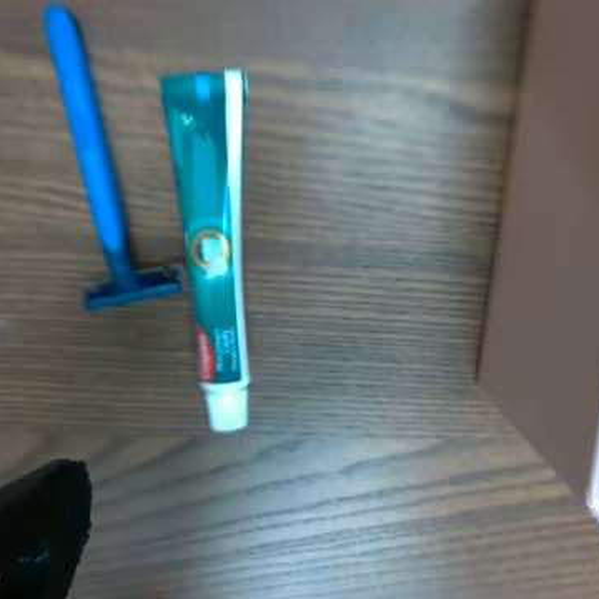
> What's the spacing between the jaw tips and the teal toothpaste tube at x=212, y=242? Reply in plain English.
From the end effector fingertips to the teal toothpaste tube at x=212, y=242 it is 140mm.
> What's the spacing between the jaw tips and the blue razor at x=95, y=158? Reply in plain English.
From the end effector fingertips to the blue razor at x=95, y=158 it is 170mm.
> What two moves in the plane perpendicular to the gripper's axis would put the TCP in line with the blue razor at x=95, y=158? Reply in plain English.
The in-plane displacement from the gripper axis to the blue razor at x=95, y=158 amounts to 95mm left and 31mm up.
